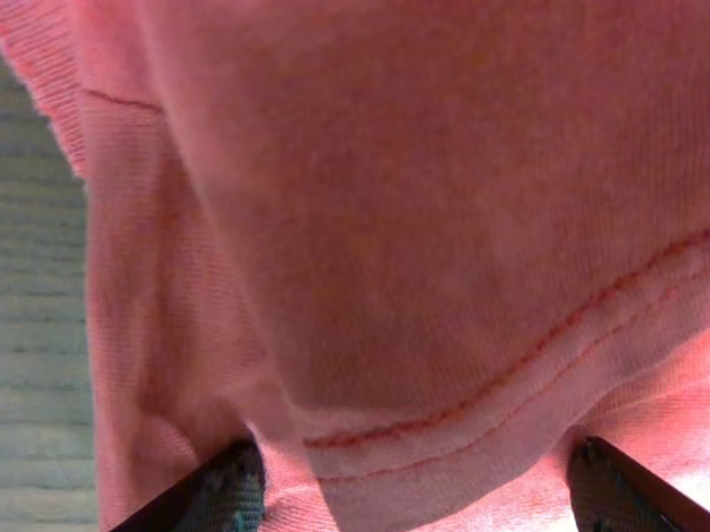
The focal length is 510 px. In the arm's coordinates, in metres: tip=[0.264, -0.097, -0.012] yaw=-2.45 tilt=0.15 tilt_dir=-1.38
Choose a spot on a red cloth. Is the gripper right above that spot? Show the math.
Red cloth: at (436, 294)
Where the gripper would land: (412, 466)
Gap right in the picture ≈ 0.004 m
Gap up in the picture ≈ 0.034 m
Picture right, in the arm's axes = (cos(yaw), sin(yaw)) = (cos(-2.45), sin(-2.45)) = (-0.770, -0.638)
Picture up, in the arm's axes = (-sin(yaw), cos(yaw)) = (0.638, -0.770)
Move = gap right · picture right + gap up · picture up = 0.004 · (-0.770, -0.638) + 0.034 · (0.638, -0.770) = (0.019, -0.029) m
New position = tip + move = (0.264, -0.097) + (0.019, -0.029) = (0.283, -0.126) m
Length of the move = √(0.019² + (-0.029)²) = 0.035 m
Lined up (within 0.02 m)? 0.035 ≥ 0.02, so no
